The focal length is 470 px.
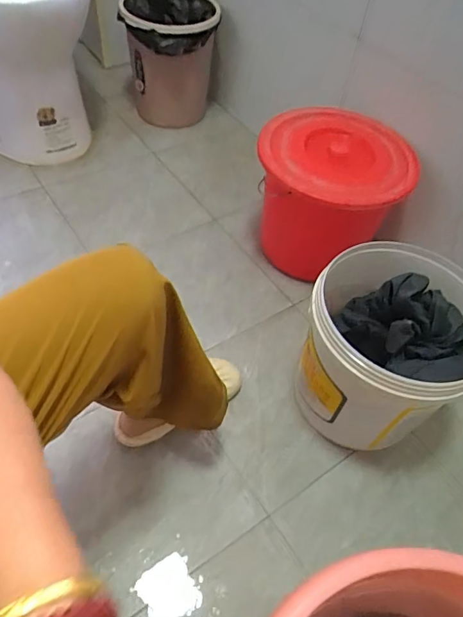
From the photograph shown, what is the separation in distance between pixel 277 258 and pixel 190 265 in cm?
20.5

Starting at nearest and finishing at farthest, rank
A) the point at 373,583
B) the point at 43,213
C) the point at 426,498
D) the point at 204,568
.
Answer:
the point at 373,583, the point at 204,568, the point at 426,498, the point at 43,213

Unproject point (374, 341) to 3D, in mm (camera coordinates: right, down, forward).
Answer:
(236, 54, 781)

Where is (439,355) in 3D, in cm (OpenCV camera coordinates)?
(31.8, 7.2, 72.5)

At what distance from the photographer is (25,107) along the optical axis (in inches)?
46.92

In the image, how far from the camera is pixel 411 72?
1.241 metres

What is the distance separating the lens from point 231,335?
97.8cm

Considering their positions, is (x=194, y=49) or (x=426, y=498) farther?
(x=194, y=49)

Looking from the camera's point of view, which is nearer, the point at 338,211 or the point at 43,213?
the point at 338,211

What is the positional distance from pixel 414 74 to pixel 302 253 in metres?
0.617

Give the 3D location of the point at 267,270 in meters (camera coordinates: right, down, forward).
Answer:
(0.086, -0.089, 1.120)

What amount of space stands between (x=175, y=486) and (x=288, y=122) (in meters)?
0.758

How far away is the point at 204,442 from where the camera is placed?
0.820 meters

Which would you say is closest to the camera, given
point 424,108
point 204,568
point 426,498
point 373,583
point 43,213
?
point 373,583

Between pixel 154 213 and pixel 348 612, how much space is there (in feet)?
3.502

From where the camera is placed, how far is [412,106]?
4.421ft

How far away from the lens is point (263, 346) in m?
0.969

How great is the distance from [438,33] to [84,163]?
3.197 ft

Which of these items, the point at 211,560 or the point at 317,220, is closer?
the point at 211,560

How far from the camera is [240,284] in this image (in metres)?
1.110

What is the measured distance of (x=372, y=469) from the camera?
2.656 feet

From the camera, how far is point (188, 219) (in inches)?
49.93

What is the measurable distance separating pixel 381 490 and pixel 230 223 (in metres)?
0.722
